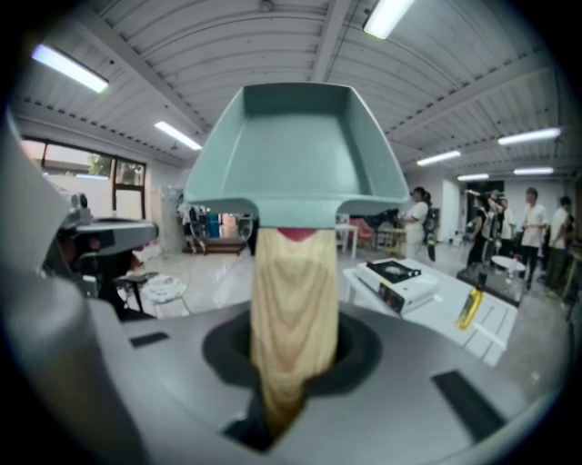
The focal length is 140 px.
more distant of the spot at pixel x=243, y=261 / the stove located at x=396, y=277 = The spot at pixel x=243, y=261
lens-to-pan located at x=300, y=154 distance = 0.4 ft
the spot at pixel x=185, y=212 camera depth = 10.9 ft
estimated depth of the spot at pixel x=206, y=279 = 6.7 ft
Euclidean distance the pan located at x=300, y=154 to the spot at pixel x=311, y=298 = 0.4 ft
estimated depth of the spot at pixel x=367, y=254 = 10.7 ft
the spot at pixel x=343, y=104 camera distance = 0.5 ft
